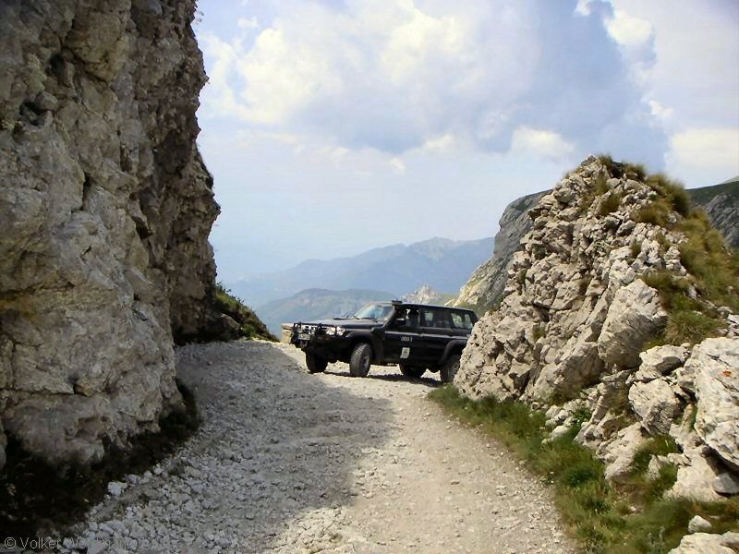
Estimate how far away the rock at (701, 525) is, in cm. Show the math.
Edge pixels: (687, 525), (712, 525)
Actual size ≈ 15.6 cm
Size in the image = 712 - 687 = 25 px
Focal length ≈ 810 px
Depth = focal length · actual size / size in the image = 810 · 15.6 / 25 = 505.4 cm
